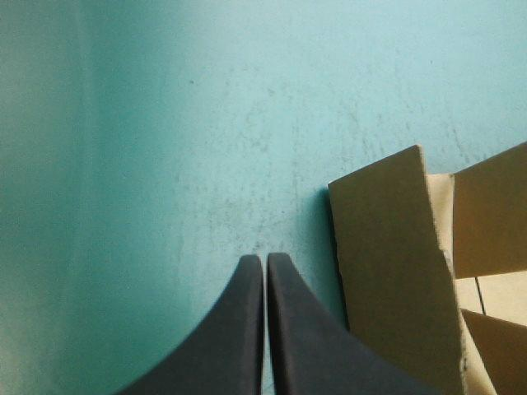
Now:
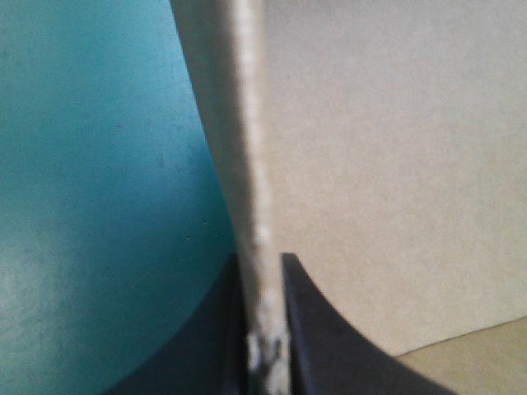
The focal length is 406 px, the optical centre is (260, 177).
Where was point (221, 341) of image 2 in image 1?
on the gripper
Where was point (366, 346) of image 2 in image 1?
on the gripper
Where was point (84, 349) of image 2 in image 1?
out of view
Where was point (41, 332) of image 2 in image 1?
out of view
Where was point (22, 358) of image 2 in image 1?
out of view
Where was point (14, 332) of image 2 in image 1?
out of view
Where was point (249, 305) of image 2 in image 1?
on the gripper
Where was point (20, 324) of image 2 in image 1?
out of view
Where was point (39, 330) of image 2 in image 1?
out of view
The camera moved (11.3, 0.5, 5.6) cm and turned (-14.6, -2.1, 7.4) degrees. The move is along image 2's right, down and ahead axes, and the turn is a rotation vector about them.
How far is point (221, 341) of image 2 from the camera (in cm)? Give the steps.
Same point in image 1: it moves with the camera, so can't triangulate
Estimated depth ≈ 7.4 cm
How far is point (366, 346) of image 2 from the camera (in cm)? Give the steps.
Same point in image 1: it moves with the camera, so can't triangulate
Estimated depth ≈ 7.2 cm
